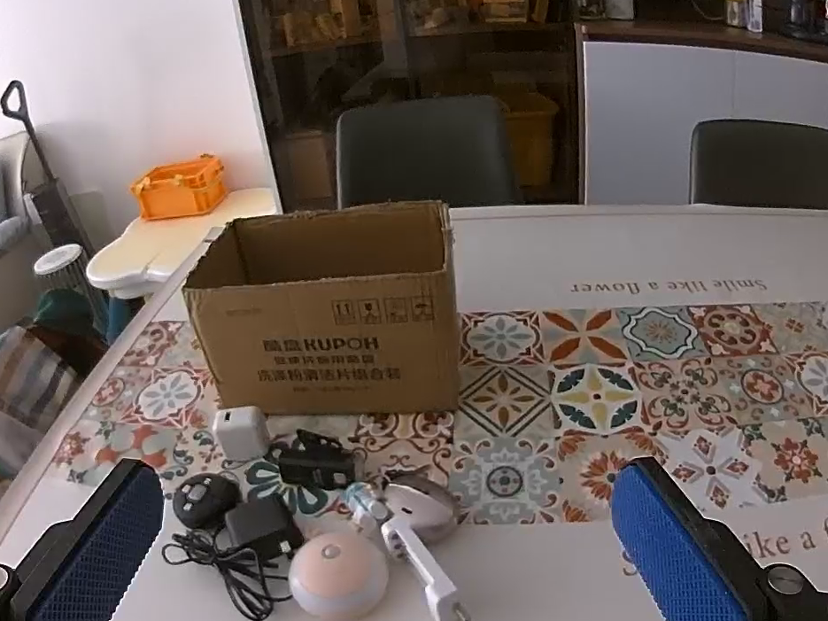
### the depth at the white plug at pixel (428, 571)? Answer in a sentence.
It's roughly 0.324 m from the lens.

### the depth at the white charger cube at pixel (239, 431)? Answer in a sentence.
It's roughly 0.470 m from the lens.

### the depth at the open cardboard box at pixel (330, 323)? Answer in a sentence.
It's roughly 0.453 m from the lens.

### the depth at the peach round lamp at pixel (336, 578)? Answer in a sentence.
It's roughly 0.343 m from the lens.

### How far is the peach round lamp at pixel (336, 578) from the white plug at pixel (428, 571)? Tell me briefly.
roughly 0.066 m

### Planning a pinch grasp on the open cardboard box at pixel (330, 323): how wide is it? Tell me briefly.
Roughly 0.231 m.

